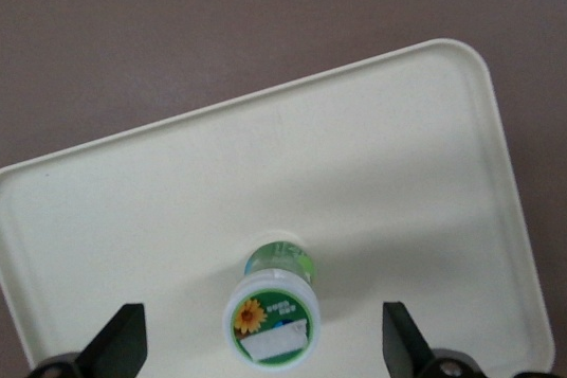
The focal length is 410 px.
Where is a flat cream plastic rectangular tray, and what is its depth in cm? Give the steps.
Pixel: (394, 165)
Opposite edges: (21, 340), (518, 198)
Size in pixels = sqrt((518 - 21)^2 + (340 - 198)^2) = 517 px
Actual size ≈ 38.3 cm
Distance from the camera = focal length * actual size / size in pixels = 410 * 38.3 / 517 = 30.4 cm
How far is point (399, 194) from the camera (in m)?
0.297
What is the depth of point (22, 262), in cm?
31.0
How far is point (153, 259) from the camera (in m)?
0.307
